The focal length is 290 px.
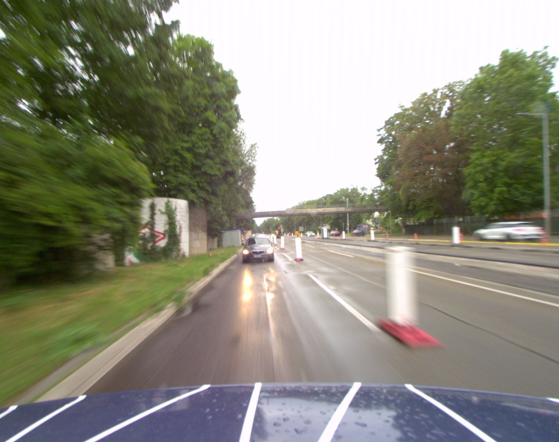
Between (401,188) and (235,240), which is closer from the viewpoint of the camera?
(235,240)

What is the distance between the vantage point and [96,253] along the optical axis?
31.1 ft

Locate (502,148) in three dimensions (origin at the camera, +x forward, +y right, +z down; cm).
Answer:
(3457, 2425, -785)

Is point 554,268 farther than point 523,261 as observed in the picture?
No

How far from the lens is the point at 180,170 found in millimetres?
21178

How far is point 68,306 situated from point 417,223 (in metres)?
54.2

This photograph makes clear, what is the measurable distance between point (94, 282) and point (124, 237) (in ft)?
6.14

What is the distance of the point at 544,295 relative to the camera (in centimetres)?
698

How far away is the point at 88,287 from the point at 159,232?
10.3 metres

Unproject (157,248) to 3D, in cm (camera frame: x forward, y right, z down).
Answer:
(1843, -802, 181)

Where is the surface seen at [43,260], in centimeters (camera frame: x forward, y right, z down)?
(791, -683, 114)

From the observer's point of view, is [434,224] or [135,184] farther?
[434,224]

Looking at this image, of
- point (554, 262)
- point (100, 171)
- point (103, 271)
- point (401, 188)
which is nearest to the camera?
point (100, 171)

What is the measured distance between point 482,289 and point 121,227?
9.82 meters

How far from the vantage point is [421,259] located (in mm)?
15033

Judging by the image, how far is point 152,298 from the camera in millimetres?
6774

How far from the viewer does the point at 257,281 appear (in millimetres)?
9753

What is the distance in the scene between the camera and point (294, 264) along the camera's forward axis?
14491 millimetres

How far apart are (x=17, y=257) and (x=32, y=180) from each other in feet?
6.16

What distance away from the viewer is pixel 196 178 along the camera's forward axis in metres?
22.5

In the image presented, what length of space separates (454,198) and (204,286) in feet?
163

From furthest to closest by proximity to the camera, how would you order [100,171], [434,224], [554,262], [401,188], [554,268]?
1. [401,188]
2. [434,224]
3. [554,262]
4. [554,268]
5. [100,171]

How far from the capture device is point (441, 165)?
46.0 m
